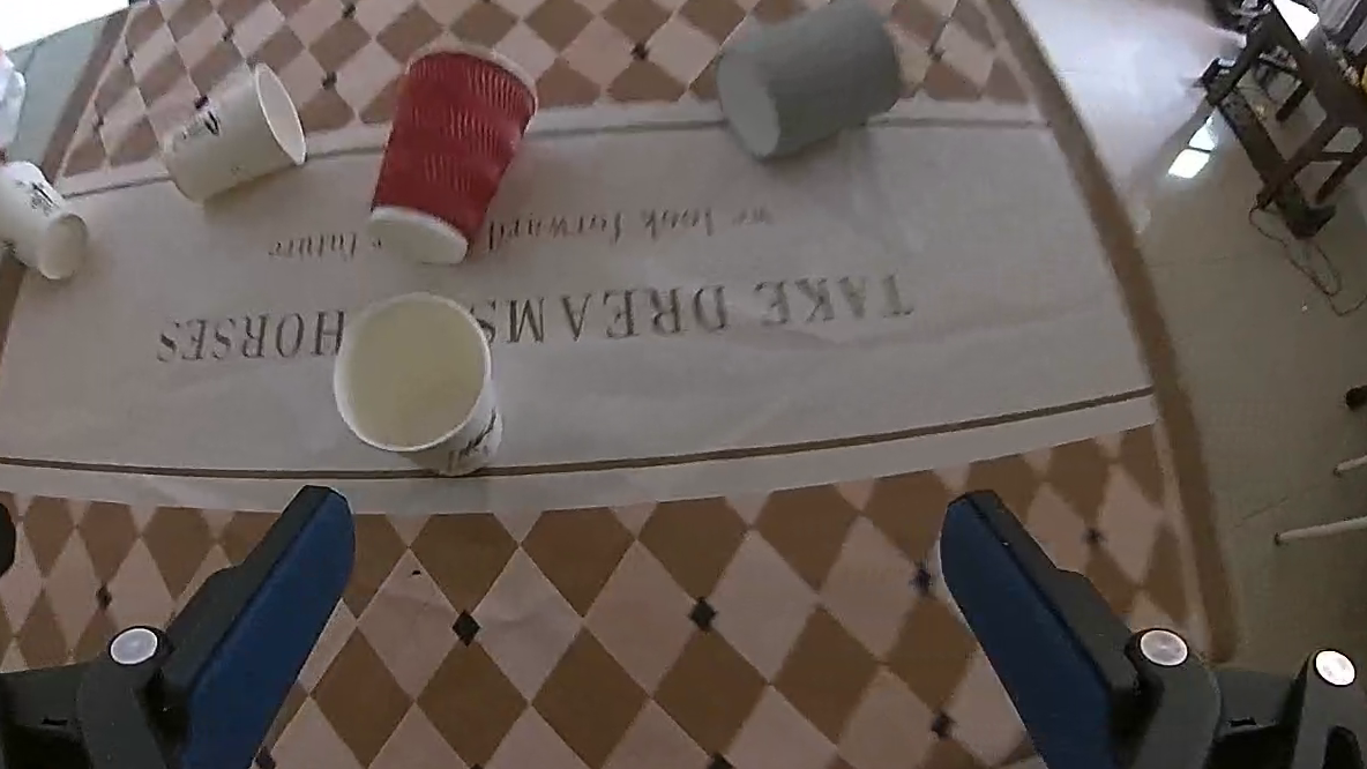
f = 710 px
Query: Measuring distance in pixels from the image's bottom edge, which of the red cup seen at 462,107 or the white paper cup seen at 410,379 is closer?
Result: The white paper cup
Query: If this photo were printed on thin paper, held up to a light and viewed from the back, on which side would the white paper cup seen at 410,379 be: right or left?
Result: Right
Query: Suppose the grey cup seen at 796,81 and the white paper cup seen at 410,379 trade spots. Would the grey cup seen at 796,81 then be the one farther left in the image?
Result: Yes
Query: If the wrist camera rolled 180 degrees about its lens axis, on which side of the red cup seen at 462,107 would the grey cup seen at 796,81 appear, left or right?
Result: Left
Query: Would rotating the camera to the left push the red cup seen at 462,107 further from the centre of view?
Result: No
